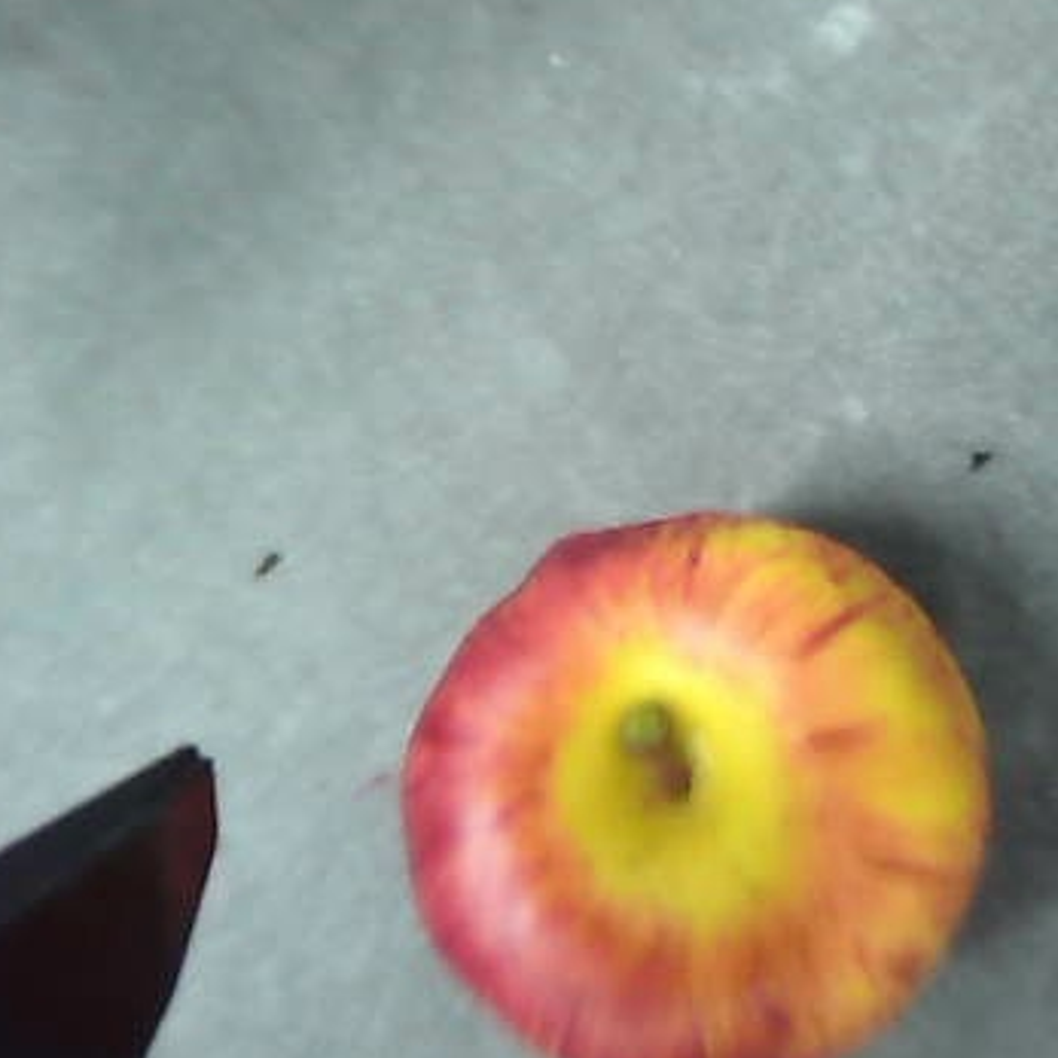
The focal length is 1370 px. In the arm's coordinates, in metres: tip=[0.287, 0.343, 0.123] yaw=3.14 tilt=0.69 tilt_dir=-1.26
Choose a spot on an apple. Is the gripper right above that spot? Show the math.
Apple: at (699, 797)
Going straight down, the gripper lands at: (743, 798)
Offset right in the image: about -0.006 m
Offset up in the image: about 0.000 m
Image right, in the arm's axes = (cos(yaw), sin(yaw)) = (cos(3.14), sin(3.14)) = (-1.000, 0.002)
Image up, in the arm's axes = (-sin(yaw), cos(yaw)) = (-0.002, -1.000)
Move = offset right * image right + offset up * image up = -0.006 * (-1.000, 0.002) + 0.000 * (-0.002, -1.000) = (0.006, 0.000) m
New position = tip + move = (0.287, 0.343) + (0.006, 0.000) = (0.293, 0.343) m
Length of the move = sqrt(0.006^2 + 0.000^2) = 0.006 m
Lined up (within 0.02 m)? 0.006 < 0.02, so yes
